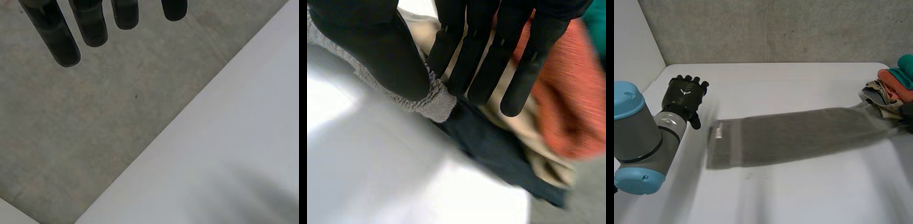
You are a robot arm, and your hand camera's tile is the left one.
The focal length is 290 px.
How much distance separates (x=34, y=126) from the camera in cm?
64.9

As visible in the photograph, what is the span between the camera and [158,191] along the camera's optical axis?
0.469m

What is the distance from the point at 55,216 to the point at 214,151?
44.8 centimetres

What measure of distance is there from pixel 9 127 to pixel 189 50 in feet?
1.378

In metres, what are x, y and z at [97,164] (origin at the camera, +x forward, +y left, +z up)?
(0.684, 0.117, -0.122)

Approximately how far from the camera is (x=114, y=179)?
0.695m

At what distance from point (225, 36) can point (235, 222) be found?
0.506 meters

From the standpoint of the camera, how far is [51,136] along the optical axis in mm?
658

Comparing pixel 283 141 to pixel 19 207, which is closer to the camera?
pixel 283 141

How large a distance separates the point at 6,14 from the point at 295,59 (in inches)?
21.15

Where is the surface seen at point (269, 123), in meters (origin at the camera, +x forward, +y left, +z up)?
(0.365, -0.155, -0.015)

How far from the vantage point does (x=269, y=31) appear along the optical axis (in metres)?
0.634

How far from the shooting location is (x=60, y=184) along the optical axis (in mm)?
677

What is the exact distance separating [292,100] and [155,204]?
25.0 cm

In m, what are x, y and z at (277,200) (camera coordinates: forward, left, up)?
(0.261, -0.120, -0.084)

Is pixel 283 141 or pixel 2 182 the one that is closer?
pixel 283 141

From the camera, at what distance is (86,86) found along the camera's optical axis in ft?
2.144

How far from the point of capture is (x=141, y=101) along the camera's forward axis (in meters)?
0.679

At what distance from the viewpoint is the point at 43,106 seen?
64.6 centimetres

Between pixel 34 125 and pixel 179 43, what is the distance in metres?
0.363

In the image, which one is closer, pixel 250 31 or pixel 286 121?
pixel 286 121
